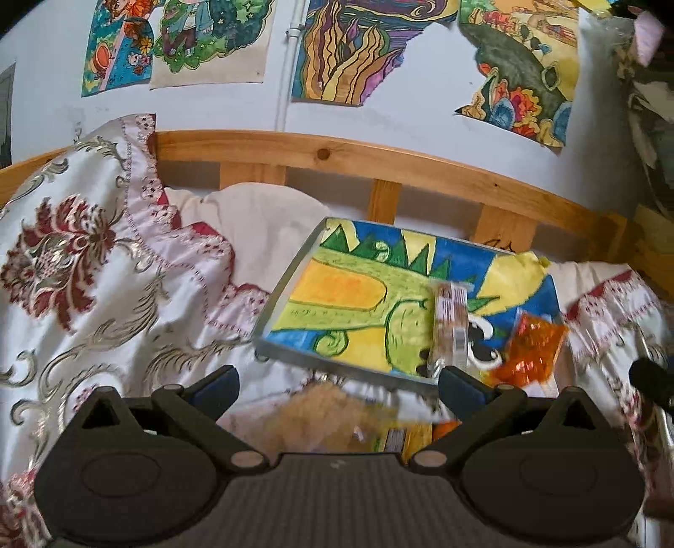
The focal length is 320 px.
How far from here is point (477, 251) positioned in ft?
1.431

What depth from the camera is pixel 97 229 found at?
0.286 meters

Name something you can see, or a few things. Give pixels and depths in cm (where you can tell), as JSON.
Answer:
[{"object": "clear-wrapped brown snack bar", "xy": [451, 325]}, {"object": "orange snack packet", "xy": [533, 354], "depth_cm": 29.1}, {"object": "bright dinosaur drawing", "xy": [337, 295], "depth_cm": 39.6}]

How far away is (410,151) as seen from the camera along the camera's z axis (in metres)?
0.441

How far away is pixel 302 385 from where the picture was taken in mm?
293

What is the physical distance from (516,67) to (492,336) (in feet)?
1.568

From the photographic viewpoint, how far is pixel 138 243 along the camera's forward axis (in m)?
0.352

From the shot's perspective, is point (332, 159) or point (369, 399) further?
point (332, 159)

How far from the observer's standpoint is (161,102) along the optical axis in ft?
1.523

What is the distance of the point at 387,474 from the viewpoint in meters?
0.057

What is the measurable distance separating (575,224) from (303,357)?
535 mm

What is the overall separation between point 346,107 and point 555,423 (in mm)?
540

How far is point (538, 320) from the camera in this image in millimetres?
313

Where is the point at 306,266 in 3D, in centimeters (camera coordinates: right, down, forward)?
(-4.6, -3.7, 43.1)

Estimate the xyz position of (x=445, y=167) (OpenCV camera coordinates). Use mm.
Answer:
(167, -196, 440)

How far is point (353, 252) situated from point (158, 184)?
0.332m

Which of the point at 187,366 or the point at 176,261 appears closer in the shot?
the point at 187,366

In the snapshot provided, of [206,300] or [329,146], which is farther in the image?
[329,146]
